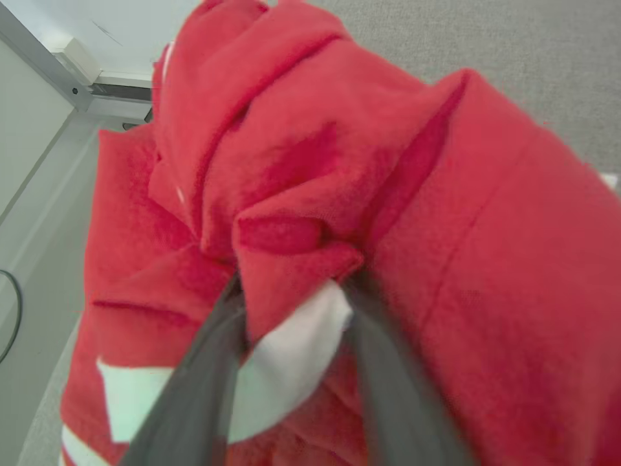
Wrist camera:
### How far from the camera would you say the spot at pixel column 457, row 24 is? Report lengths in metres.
0.19 metres

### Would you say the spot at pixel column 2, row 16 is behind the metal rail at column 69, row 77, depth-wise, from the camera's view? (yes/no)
no

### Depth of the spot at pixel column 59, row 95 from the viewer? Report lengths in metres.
0.64 metres

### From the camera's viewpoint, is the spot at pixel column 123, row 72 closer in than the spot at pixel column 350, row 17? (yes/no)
no

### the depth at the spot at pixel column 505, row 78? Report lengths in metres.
0.16 metres

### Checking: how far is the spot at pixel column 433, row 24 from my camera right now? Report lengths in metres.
0.19 metres

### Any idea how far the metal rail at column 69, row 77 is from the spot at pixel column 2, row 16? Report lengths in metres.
0.15 metres

